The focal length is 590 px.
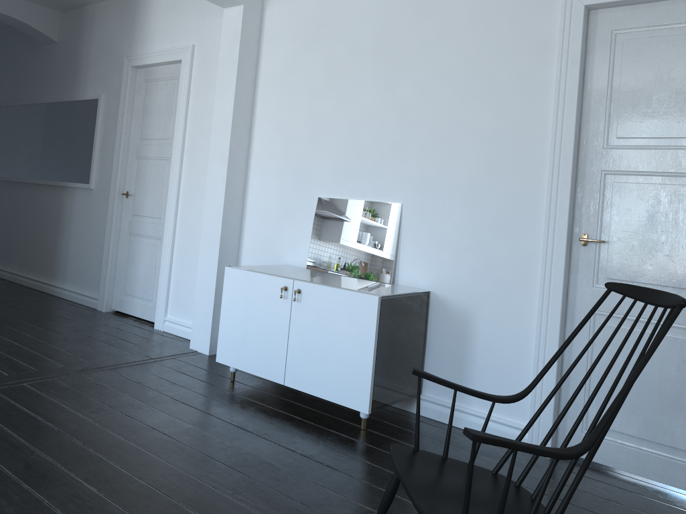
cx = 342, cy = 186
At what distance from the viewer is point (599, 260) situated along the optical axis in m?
3.02

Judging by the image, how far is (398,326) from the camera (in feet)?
31.9

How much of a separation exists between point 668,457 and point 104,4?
6.07 m

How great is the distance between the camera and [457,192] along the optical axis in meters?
3.48

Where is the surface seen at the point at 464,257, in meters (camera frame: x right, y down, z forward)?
(0.70, 0.41, 3.41)

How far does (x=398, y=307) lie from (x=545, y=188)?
6.92 metres

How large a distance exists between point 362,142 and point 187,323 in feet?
7.22

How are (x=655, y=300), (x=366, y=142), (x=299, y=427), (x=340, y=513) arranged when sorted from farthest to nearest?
(x=366, y=142) → (x=299, y=427) → (x=340, y=513) → (x=655, y=300)

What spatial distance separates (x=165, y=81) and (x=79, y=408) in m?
3.18

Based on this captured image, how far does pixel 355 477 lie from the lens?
2.59 m

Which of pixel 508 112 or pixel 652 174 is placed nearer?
pixel 652 174

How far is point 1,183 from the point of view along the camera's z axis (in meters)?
7.19

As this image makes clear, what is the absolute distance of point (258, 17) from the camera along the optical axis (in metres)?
4.61

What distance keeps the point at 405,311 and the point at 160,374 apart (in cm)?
650

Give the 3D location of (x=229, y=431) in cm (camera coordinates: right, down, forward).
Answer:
(-57, 124, 298)

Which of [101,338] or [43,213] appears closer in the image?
[101,338]

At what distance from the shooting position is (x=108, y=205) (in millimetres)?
5674

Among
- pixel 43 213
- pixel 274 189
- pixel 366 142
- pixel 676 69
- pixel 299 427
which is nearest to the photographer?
pixel 676 69

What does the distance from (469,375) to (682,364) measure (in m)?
1.07

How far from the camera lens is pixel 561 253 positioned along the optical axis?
3.05 metres

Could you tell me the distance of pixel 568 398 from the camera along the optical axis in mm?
3049

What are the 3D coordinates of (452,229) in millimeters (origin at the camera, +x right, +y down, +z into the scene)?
(645, 254, 3474)

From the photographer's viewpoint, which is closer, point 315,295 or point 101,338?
point 315,295
